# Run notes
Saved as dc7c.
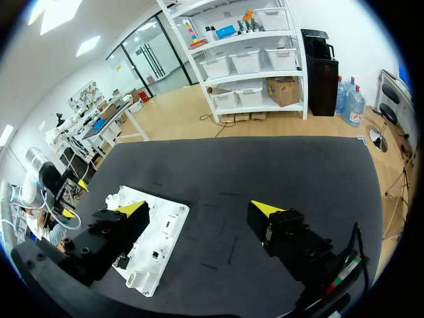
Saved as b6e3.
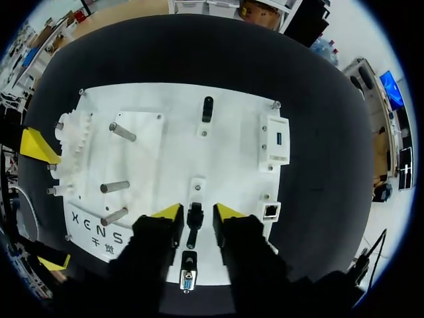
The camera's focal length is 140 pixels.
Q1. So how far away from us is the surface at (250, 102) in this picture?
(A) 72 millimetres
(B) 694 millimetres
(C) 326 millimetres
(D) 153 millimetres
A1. D

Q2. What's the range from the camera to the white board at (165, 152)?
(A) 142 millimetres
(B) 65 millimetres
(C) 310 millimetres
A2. A

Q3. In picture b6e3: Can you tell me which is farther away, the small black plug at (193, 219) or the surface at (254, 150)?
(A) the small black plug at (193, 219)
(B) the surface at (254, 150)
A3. B

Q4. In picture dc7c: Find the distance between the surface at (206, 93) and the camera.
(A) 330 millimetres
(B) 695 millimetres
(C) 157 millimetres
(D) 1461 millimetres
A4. D

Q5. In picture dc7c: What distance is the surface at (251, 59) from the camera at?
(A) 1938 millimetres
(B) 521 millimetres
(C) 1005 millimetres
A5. C

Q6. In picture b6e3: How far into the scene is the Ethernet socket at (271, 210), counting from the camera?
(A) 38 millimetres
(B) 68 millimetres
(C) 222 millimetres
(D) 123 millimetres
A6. D

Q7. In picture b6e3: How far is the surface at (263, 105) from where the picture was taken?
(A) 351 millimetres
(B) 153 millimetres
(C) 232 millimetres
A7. B

